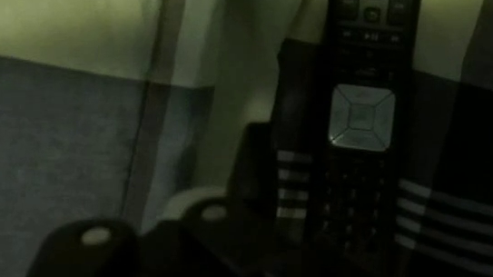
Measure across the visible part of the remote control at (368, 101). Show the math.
Real span ≈ 4.7 cm
Opposite edges: (317, 97), (405, 105)
Apparent span = √((405 − 317)² + (105 − 97)²) = 88 px
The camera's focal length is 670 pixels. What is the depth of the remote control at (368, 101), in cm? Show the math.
Distance = focal length × real span / apparent span = 670 × 4.7 / 88 = 35.8 cm
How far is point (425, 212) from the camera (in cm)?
35.9
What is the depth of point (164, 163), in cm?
19.3
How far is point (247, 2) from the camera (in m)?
0.292
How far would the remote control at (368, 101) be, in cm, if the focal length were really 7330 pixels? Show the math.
Distance = focal length × real span / apparent span = 7330 × 4.7 / 88 = 391.5 cm
